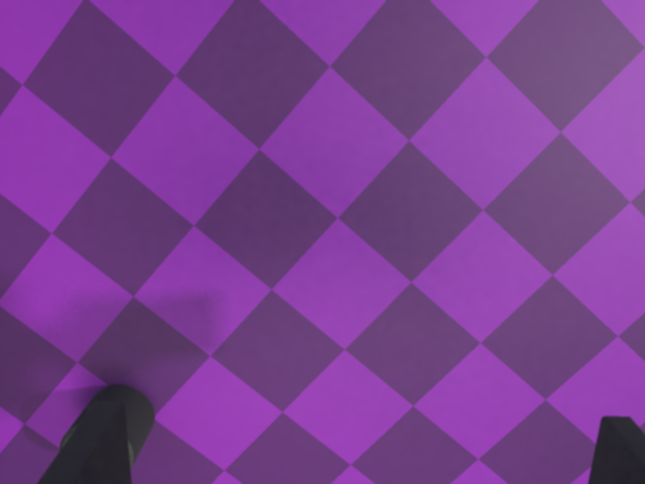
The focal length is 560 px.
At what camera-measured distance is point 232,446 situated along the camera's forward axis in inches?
9.97

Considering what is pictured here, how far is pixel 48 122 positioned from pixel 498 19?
0.173m

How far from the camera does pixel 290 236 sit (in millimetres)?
226

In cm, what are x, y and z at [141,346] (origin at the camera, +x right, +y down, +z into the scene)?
(-7.8, 4.5, 24.0)

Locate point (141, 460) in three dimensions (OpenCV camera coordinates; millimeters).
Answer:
(-83, 100, 256)

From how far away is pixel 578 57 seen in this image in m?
0.206

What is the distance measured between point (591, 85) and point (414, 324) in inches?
4.53

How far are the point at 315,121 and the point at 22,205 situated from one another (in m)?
0.122

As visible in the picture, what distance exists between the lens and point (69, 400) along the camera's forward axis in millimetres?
248

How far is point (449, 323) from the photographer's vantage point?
0.773 ft

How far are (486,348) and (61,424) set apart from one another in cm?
19.0

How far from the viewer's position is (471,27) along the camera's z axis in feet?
0.669

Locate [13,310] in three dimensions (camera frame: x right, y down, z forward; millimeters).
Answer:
(-130, 29, 236)

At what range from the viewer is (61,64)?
209 millimetres

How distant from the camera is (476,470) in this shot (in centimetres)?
25.5

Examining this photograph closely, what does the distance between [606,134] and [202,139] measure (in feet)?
0.509

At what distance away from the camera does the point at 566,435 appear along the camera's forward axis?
0.819 ft

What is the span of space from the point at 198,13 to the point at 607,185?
16.9 centimetres
